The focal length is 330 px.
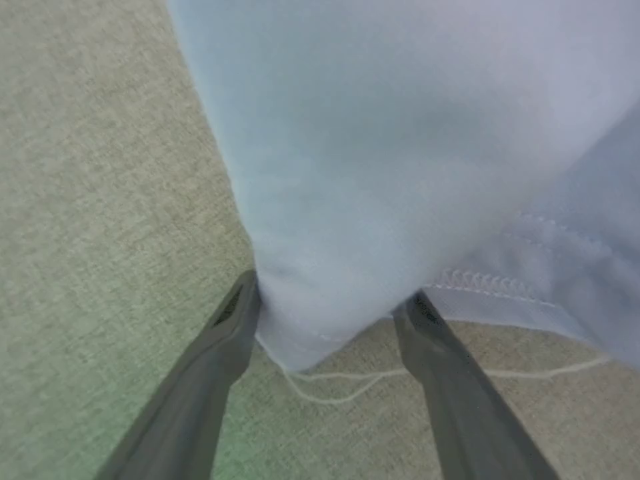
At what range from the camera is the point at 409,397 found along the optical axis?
0.093 meters

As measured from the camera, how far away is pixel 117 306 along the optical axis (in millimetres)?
94

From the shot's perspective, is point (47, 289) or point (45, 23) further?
point (45, 23)

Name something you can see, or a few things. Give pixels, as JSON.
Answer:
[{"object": "loose pale thread", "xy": [328, 399]}]

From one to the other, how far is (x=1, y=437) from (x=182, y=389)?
2.53 inches

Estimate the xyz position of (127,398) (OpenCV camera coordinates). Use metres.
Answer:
(-0.051, 0.042, 0.089)

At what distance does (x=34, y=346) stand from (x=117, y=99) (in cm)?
8.0

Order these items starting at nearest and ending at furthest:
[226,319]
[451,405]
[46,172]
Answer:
[451,405]
[226,319]
[46,172]

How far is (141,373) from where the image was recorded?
0.090 meters

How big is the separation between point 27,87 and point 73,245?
0.062 meters

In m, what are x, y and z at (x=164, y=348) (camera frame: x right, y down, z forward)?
(-0.043, 0.030, 0.092)

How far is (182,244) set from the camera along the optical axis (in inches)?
3.92

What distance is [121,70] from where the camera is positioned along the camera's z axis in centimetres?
11.4

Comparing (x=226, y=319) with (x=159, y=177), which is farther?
(x=159, y=177)

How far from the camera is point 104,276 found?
0.096 metres

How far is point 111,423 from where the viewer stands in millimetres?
87

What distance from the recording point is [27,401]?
0.287ft
